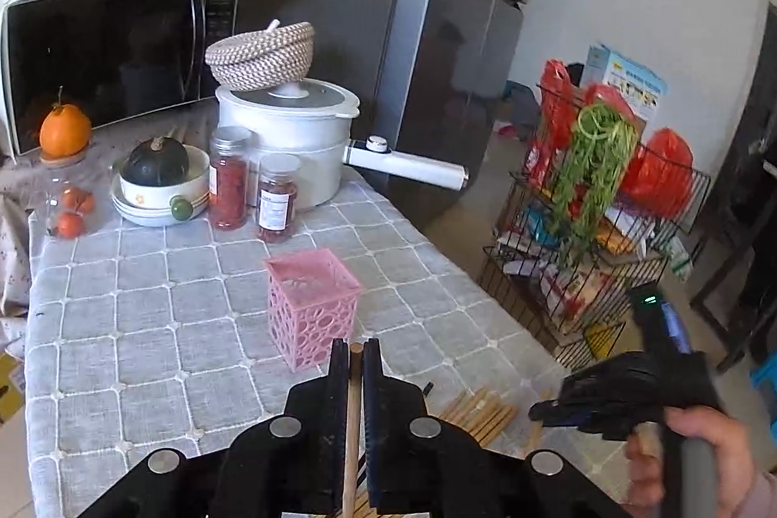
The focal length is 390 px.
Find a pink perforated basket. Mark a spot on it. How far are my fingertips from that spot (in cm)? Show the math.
Where the fingertips would meet: pixel (356, 357), depth ≈ 13.1 cm
Pink perforated basket: pixel (328, 302), depth ≈ 35.2 cm
Forward = object depth - fingertip depth = 35.2 - 13.1 = 22.1 cm
Right of the fingertips ≈ -2.7 cm
Down from the fingertips ≈ 0.8 cm
Total distance = sqrt(forward^2 + right^2 + down^2) = sqrt(22.1^2 + (-2.7)^2 + 0.8^2) = 22.3 cm
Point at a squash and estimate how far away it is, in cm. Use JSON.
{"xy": [160, 163], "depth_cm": 51.7}
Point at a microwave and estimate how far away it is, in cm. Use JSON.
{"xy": [117, 46], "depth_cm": 48.4}
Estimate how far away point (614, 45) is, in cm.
196.7
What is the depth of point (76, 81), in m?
0.46
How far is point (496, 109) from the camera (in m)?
1.36
